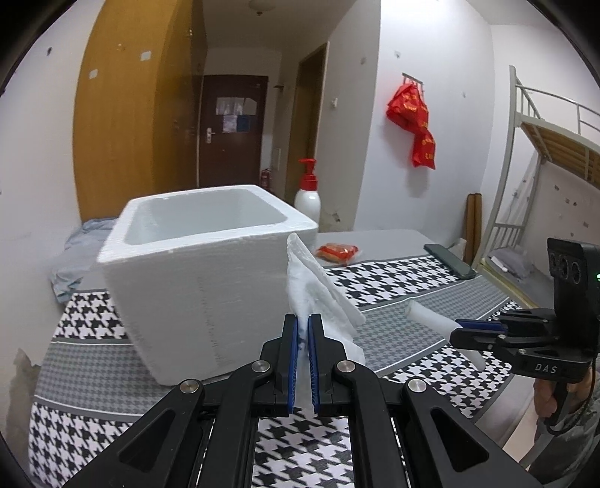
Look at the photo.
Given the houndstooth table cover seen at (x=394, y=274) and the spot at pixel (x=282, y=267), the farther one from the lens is the houndstooth table cover seen at (x=394, y=274).
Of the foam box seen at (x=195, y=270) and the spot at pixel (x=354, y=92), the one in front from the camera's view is the foam box seen at (x=195, y=270).
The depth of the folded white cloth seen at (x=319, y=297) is 14.0 cm.
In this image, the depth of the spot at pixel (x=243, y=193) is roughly 28.9 cm.
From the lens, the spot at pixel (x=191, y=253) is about 14.1 cm away.
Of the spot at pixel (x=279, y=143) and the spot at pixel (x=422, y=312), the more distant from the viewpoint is the spot at pixel (x=279, y=143).
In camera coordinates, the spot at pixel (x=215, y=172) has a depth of 337.5 cm.
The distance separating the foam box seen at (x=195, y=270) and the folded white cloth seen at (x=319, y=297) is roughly 8.6 cm.
